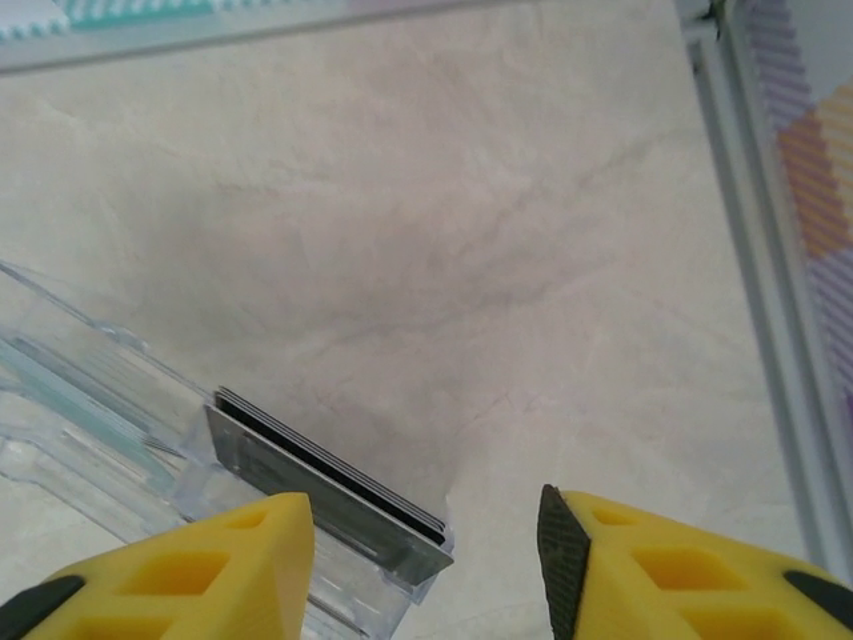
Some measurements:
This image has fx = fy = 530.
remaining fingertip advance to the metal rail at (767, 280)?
20.3 cm
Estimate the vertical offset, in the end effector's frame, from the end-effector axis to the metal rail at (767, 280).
down 3.5 cm
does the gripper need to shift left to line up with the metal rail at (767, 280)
no
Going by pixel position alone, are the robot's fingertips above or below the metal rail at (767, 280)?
below
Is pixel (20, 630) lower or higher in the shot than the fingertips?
lower
